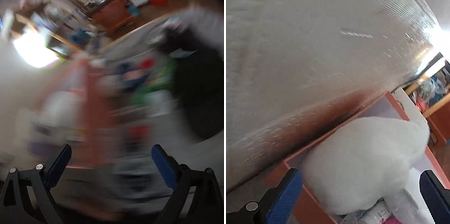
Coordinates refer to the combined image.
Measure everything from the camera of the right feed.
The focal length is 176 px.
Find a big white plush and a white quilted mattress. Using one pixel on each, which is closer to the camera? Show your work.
Big white plush: at (367, 161), depth ≈ 19.5 cm
White quilted mattress: at (231, 44), depth ≈ 6.2 cm
Depths: 6.2 < 19.5
Closer: white quilted mattress
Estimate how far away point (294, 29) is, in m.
0.088
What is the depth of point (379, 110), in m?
0.429
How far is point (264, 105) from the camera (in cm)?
13.5
